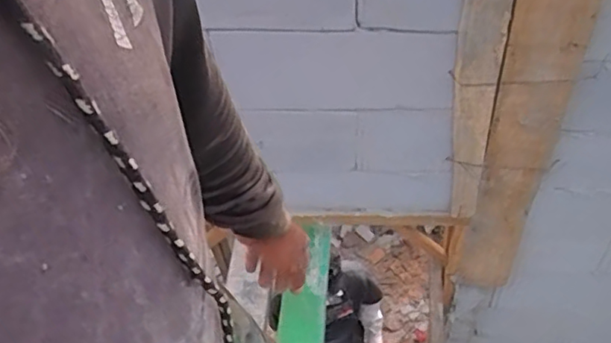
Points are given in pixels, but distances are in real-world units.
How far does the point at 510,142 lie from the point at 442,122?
0.185 m

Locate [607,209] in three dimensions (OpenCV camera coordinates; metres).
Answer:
(0.917, 0.115, 1.556)

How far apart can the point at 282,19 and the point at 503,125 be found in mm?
563

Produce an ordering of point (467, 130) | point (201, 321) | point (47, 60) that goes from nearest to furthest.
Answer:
point (47, 60), point (201, 321), point (467, 130)

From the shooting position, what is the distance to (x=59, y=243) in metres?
0.233

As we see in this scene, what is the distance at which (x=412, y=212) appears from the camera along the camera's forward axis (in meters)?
1.546

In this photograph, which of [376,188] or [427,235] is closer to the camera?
[376,188]

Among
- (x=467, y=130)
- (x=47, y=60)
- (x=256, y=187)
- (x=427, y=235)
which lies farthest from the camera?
(x=427, y=235)

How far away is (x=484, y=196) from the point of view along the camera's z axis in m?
1.447

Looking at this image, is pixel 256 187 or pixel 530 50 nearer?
pixel 256 187

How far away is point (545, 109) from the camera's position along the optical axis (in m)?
1.229

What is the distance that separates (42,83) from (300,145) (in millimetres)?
1155

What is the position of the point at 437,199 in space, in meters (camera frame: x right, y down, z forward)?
(0.368, 0.077, 1.490)

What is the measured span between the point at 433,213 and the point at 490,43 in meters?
0.573

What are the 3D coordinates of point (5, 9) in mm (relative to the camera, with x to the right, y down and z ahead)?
(-92, -51, 194)

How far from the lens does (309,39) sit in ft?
3.868

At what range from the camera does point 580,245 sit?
1.689m

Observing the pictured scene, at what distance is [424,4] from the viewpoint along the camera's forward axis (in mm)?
1084

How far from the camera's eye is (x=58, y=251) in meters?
0.233

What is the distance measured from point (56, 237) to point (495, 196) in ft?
4.481

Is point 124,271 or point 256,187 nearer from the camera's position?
point 124,271

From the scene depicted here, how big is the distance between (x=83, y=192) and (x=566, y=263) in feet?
5.981

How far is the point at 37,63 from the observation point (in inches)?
8.15
